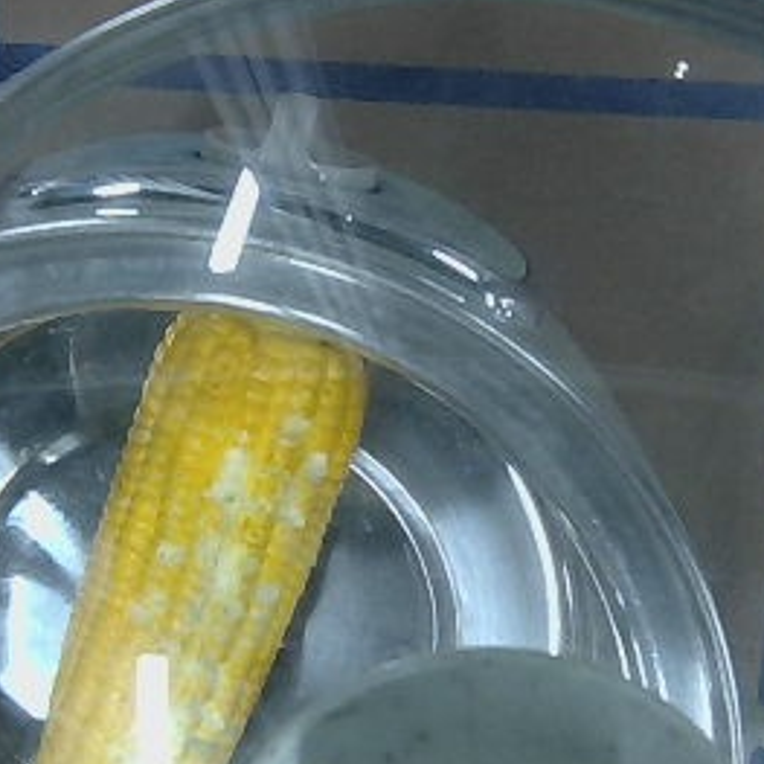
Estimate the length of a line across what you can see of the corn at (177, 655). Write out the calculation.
Actual size ≈ 4.7 cm
Edges: (73, 620), (263, 684)
Apparent size = √((263 - 73)² + (684 - 620)²) = 200 px
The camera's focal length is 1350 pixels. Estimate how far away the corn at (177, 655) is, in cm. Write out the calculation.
Depth = focal length × actual size / apparent size = 1350 × 4.7 / 200 = 31.7 cm
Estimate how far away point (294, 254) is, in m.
0.253
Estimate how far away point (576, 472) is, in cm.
26.3
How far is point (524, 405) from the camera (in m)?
0.259
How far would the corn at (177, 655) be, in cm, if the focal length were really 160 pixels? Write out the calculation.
Depth = focal length × actual size / apparent size = 160 × 4.7 / 200 = 3.8 cm
